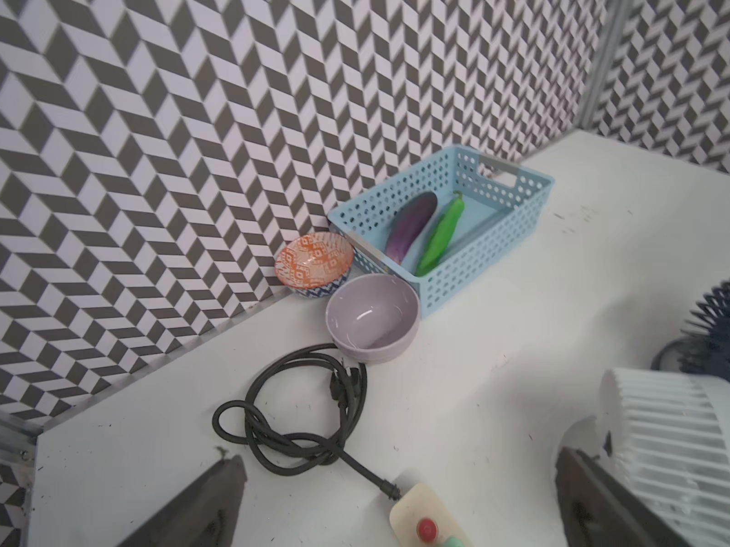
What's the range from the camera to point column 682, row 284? ~0.405 meters.
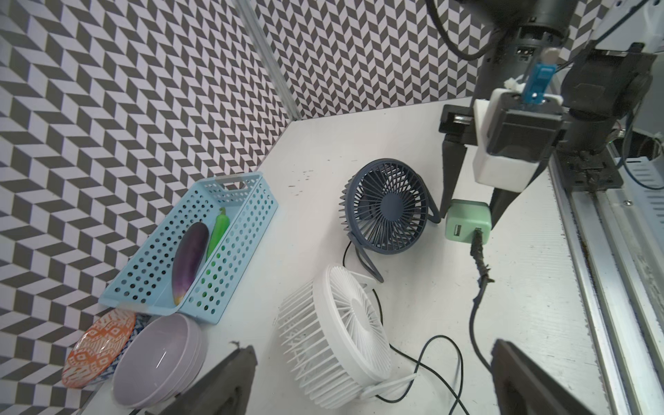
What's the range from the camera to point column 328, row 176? ~0.539 meters.
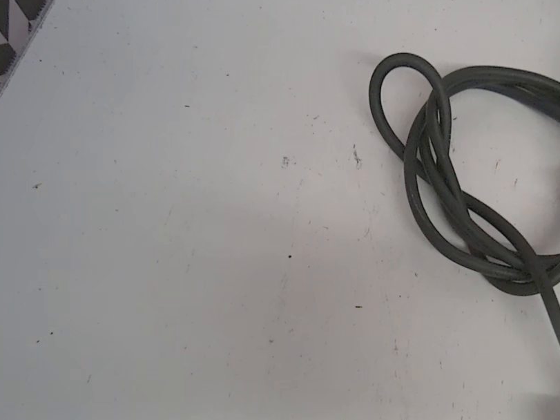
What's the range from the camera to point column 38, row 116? ~0.328 meters.
